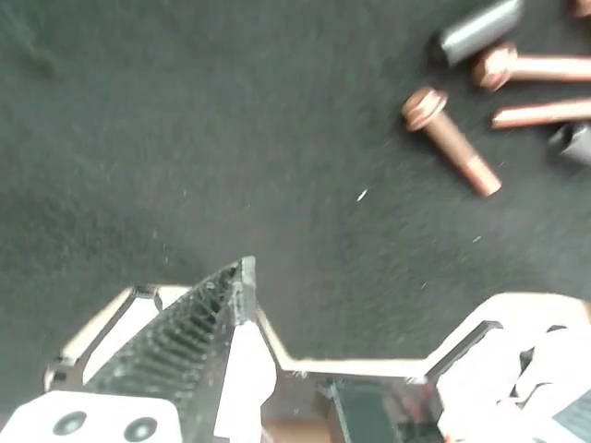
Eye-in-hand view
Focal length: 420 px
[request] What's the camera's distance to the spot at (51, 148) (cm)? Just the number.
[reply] 20.1
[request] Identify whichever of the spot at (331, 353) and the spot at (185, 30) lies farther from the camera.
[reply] spot at (331, 353)
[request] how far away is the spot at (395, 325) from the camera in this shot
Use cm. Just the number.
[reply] 25.2
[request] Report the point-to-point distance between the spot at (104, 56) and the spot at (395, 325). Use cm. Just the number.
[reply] 21.0
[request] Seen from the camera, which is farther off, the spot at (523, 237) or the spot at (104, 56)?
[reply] spot at (523, 237)
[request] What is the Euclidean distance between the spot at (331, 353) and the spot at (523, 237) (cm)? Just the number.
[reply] 12.9
